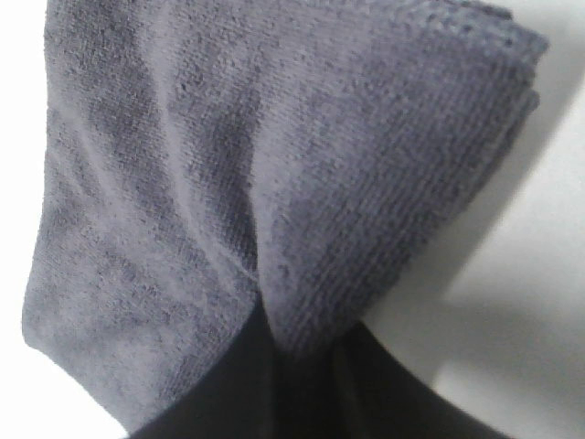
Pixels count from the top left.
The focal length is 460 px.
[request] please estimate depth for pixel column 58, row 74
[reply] 13.6 centimeters, roughly.
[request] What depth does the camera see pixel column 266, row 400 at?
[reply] About 7.0 centimeters from the camera.
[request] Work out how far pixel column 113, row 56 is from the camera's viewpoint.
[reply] Around 12.5 centimeters.
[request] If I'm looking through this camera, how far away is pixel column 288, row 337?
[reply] Its depth is about 8.9 centimeters.
